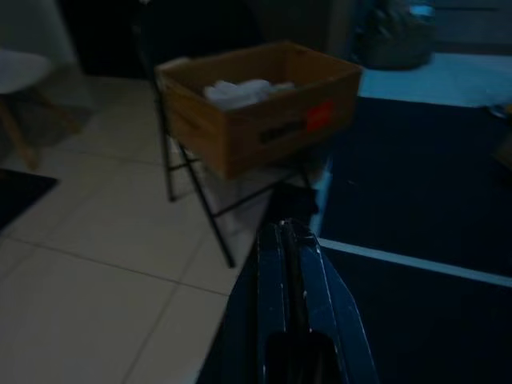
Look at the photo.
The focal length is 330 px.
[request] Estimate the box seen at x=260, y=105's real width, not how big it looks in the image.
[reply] 49.4 centimeters
